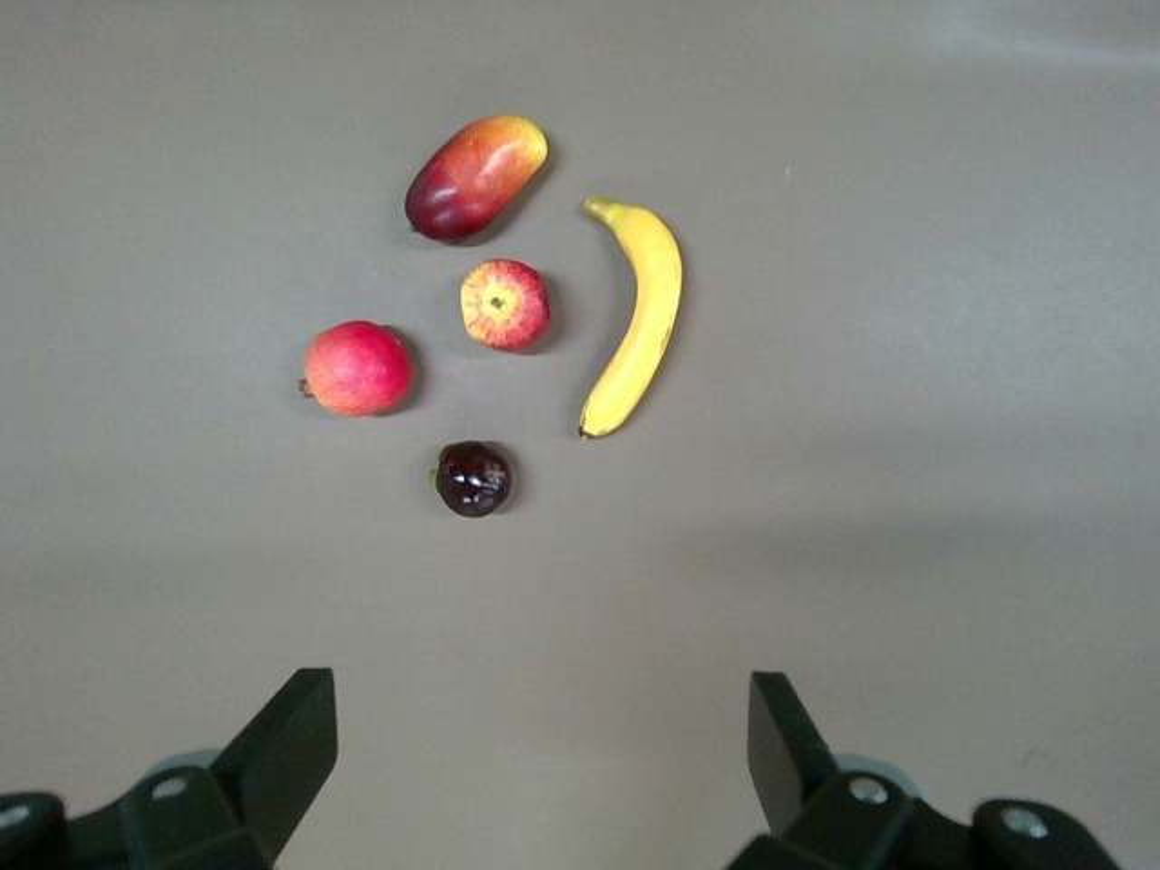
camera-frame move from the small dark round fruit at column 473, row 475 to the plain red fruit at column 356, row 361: 0.09 metres to the left, 0.09 metres up and 0.02 metres back
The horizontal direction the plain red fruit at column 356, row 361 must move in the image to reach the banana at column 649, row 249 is right.
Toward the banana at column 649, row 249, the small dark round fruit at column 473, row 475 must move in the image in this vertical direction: up.
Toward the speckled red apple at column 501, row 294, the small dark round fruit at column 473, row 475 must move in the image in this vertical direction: up.
